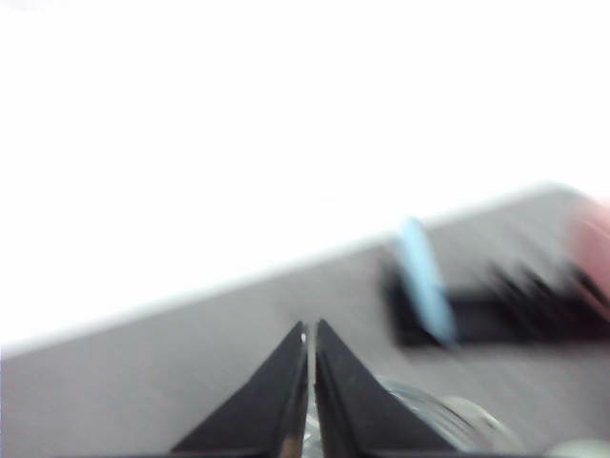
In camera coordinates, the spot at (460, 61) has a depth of 838mm.
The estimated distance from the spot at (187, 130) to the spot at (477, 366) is 572mm.
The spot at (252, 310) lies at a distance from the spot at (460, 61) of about 616mm.
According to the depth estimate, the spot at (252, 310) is 782mm from the camera.
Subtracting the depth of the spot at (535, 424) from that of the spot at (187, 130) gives 89mm.
